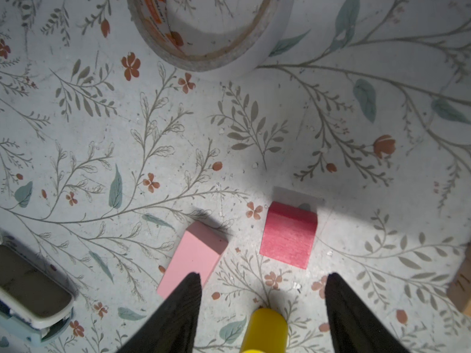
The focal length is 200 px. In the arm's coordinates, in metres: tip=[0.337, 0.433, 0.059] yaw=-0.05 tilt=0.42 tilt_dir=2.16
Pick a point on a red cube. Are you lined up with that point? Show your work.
Red cube: at (290, 226)
Going straight down, the gripper lands at: (274, 248)
Gap right in the picture ≈ 0.009 m
Gap up in the picture ≈ 0.014 m
Picture right, in the arm's axes = (cos(yaw), sin(yaw)) = (cos(-0.05), sin(-0.05)) = (0.999, -0.050)
Picture up, in the arm's axes = (-sin(yaw), cos(yaw)) = (0.050, 0.999)
Move = gap right * picture right + gap up * picture up = 0.009 * (0.999, -0.050) + 0.014 * (0.050, 0.999) = (0.010, 0.014) m
New position = tip + move = (0.337, 0.433) + (0.010, 0.014) = (0.347, 0.447) m
Length of the move = sqrt(0.010^2 + 0.014^2) = 0.017 m
Lined up (within 0.02 m)? 0.017 < 0.02, so yes
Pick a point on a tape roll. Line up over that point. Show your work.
Tape roll: at (225, 62)
Going straight down, the gripper lands at: (274, 248)
Gap right in the picture ≈ -0.024 m
Gap up in the picture ≈ 0.099 m
Picture right, in the arm's axes = (cos(yaw), sin(yaw)) = (cos(-0.05), sin(-0.05)) = (0.999, -0.050)
Picture up, in the arm's axes = (-sin(yaw), cos(yaw)) = (0.050, 0.999)
Move = gap right * picture right + gap up * picture up = -0.024 * (0.999, -0.050) + 0.099 * (0.050, 0.999) = (-0.019, 0.100) m
New position = tip + move = (0.337, 0.433) + (-0.019, 0.100) = (0.318, 0.533) m
Length of the move = sqrt((-0.019)^2 + 0.100^2) = 0.102 m
Lined up already (within 0.02 m)? 0.102 >= 0.02, so no
